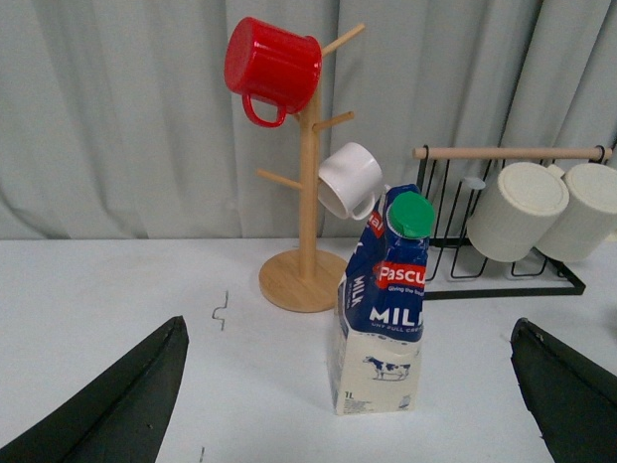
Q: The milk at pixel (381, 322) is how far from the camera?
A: 28.4 cm
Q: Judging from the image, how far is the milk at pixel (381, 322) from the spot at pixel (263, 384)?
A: 16.6 cm
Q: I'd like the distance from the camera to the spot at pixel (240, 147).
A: 51.1 cm
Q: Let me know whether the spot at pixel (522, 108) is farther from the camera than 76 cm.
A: nope
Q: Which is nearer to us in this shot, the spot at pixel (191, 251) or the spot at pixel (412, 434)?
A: the spot at pixel (412, 434)
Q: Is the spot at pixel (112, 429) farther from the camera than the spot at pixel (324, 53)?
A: nope
